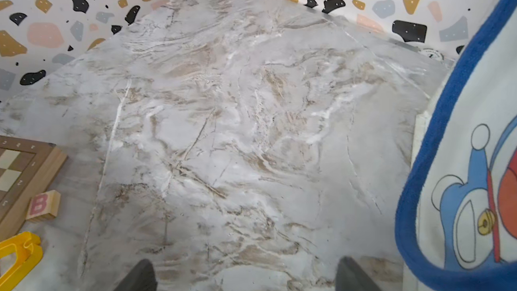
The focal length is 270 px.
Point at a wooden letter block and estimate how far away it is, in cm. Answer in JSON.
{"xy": [43, 206], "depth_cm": 33.3}
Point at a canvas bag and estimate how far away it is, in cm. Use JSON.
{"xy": [513, 215], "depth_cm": 16.8}
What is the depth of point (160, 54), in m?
0.514
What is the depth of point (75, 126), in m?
0.429
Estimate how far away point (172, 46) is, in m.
0.526
